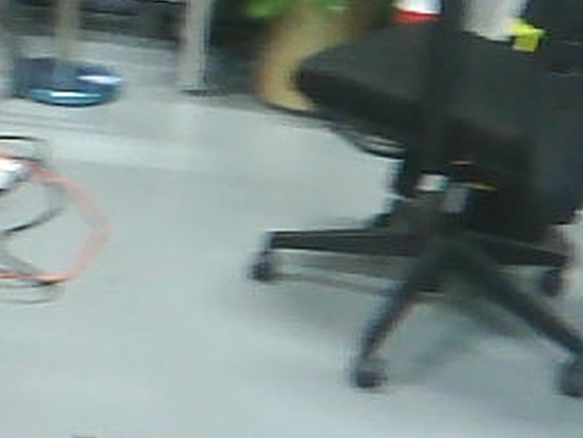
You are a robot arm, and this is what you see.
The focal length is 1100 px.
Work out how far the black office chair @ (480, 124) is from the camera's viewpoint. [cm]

178.9 cm from the camera.

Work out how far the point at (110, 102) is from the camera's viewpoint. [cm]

305.1 cm from the camera.

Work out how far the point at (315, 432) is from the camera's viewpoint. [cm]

170.6 cm from the camera.

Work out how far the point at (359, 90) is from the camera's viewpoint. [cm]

185.2 cm from the camera.

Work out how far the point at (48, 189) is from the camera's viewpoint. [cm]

241.5 cm from the camera.

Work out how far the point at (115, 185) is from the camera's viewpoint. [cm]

250.9 cm from the camera.

